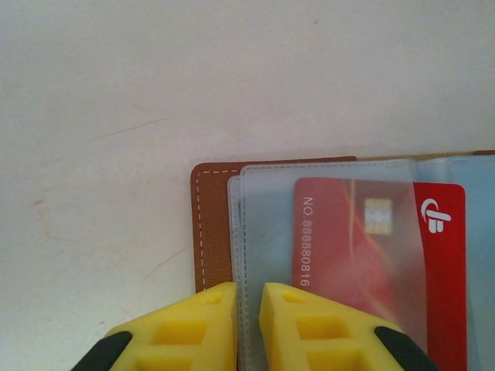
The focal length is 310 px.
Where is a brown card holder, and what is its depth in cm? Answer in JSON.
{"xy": [210, 177], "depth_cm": 10.2}
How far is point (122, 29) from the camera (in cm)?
10.7
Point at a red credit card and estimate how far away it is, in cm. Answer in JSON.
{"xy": [370, 237], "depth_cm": 9.2}
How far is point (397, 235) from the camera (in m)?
0.093
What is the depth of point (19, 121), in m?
0.102
